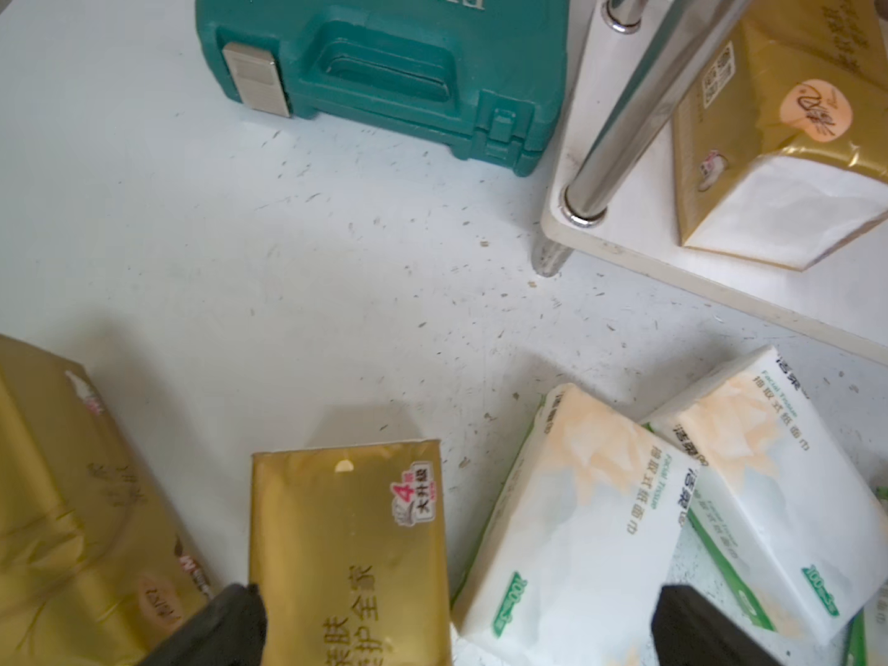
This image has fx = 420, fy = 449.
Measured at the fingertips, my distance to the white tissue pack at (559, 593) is twelve centimetres.
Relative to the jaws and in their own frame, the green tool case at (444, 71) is one centimetre left, thirteen centimetres up and twenty-eight centimetres forward.
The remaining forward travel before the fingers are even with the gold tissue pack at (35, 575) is four centimetres.
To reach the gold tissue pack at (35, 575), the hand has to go left.
